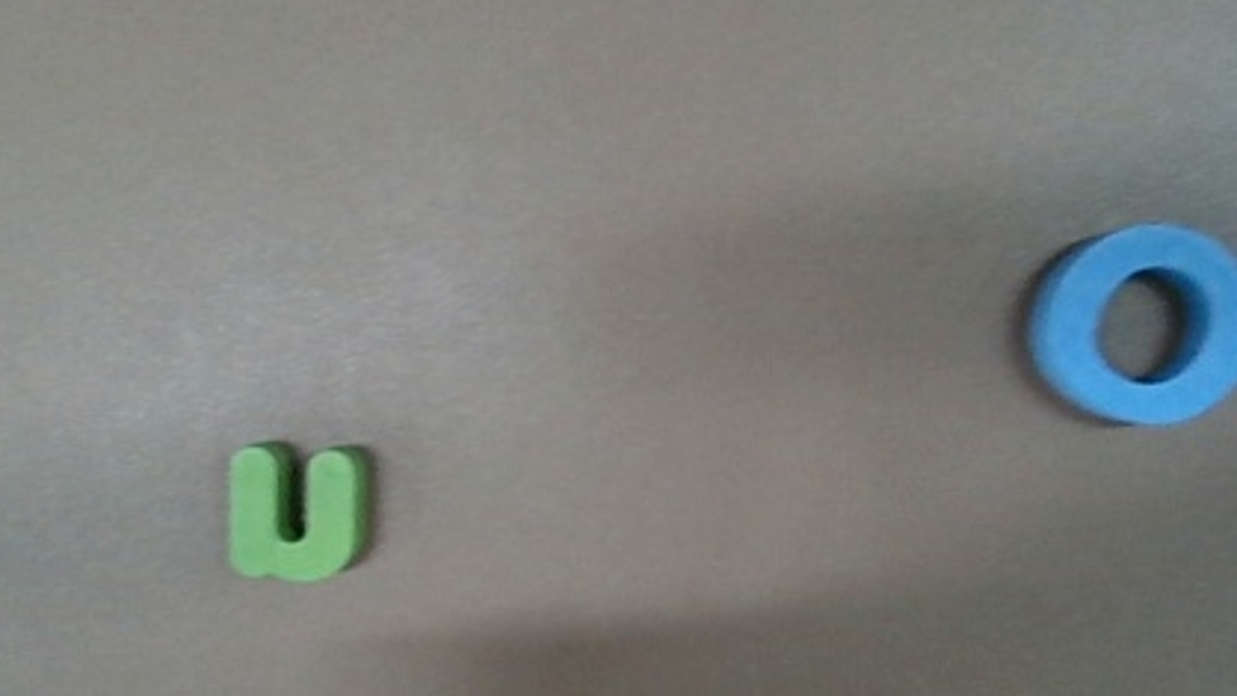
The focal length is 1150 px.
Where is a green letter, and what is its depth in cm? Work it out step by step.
Position in the image: (288, 522)
Edge pixels: (229, 512), (371, 512)
Size in the image = 371 - 229 = 142 px
Actual size ≈ 2.6 cm
Distance = focal length * actual size / size in the image = 1150 * 2.6 / 142 = 21.1 cm
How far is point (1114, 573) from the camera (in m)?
0.20
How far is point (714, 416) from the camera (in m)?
0.20
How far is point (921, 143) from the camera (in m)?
0.19
